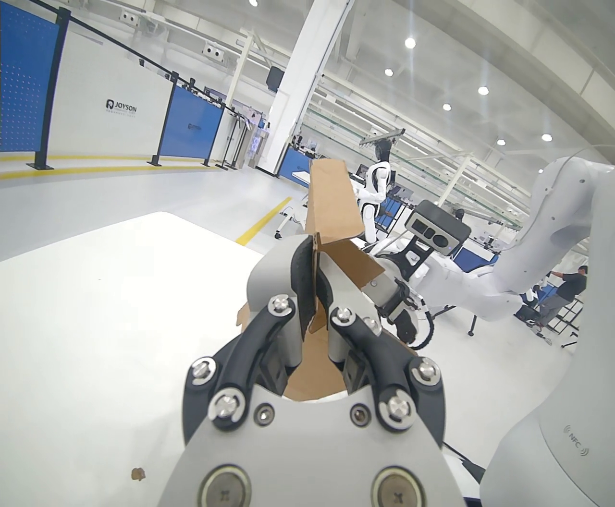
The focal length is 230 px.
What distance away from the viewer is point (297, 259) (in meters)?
0.110

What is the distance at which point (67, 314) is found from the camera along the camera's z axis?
0.990ft

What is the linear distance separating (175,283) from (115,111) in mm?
2923

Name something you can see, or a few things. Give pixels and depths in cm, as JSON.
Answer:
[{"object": "small brown scrap", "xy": [138, 475], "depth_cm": 20.3}, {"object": "carton", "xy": [331, 211], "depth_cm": 12.7}]

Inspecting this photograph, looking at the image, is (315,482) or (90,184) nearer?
(315,482)

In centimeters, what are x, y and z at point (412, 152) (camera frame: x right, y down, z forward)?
(252.6, -262.0, 584.4)

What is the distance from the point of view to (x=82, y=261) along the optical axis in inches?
15.38

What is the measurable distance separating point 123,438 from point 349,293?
1.003 ft

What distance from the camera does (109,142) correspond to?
7.668 ft

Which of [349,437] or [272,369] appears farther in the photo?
[272,369]

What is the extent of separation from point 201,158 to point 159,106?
4.668 feet

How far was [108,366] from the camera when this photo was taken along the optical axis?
276 millimetres

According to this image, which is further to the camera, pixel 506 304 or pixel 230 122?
pixel 230 122

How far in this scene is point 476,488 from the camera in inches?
22.37

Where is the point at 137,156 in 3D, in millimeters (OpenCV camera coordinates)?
(-2250, -1243, 2814)

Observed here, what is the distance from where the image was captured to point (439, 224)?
0.823 feet

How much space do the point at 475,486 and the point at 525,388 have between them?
2.500m

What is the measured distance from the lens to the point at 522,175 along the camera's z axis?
5253 millimetres
